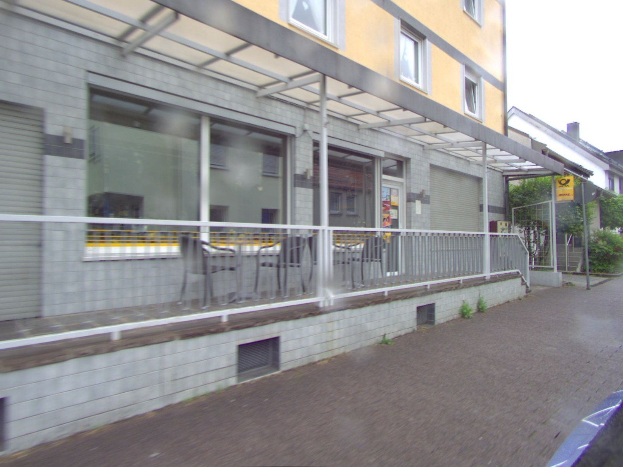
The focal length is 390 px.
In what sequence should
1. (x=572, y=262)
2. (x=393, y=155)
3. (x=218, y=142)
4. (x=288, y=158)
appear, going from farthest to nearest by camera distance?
(x=572, y=262) → (x=393, y=155) → (x=218, y=142) → (x=288, y=158)

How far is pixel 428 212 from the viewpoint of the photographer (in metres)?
9.20

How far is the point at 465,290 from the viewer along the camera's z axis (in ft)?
23.3

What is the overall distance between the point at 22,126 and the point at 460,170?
32.1 feet

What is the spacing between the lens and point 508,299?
850 cm

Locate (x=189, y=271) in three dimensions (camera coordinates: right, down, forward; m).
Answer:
(-1.48, 0.45, 4.59)

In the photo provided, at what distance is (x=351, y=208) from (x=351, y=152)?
124cm

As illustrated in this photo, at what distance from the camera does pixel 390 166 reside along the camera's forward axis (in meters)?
9.33

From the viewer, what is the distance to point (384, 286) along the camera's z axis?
247 inches

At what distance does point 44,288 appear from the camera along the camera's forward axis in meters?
3.74

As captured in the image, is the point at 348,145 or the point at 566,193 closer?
the point at 348,145

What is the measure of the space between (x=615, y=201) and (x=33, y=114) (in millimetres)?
24723

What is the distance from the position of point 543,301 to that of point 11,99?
32.2 feet

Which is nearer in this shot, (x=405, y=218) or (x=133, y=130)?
(x=133, y=130)

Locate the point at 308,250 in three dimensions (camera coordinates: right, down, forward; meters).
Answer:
(-0.04, 0.19, 4.45)

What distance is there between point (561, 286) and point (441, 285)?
21.7 ft

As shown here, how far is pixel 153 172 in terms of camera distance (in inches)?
377

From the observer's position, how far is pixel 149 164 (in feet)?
29.1

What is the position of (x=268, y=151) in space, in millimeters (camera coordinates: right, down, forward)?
(-944, -1712, 8293)

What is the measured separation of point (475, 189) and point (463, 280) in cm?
485

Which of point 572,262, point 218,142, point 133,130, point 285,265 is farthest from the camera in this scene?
point 572,262

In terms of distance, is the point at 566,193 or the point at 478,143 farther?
the point at 566,193

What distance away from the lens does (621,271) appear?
1566 cm
